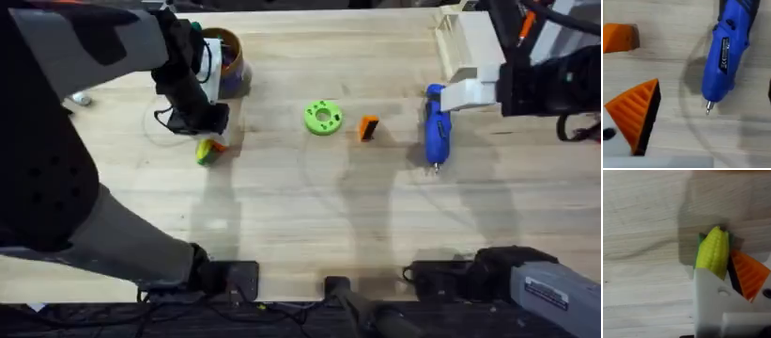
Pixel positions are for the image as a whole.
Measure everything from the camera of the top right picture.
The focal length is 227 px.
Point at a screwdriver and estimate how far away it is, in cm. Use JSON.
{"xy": [729, 39], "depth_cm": 31.1}
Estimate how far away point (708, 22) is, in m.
0.349
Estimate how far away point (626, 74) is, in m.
0.369
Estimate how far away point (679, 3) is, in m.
0.348
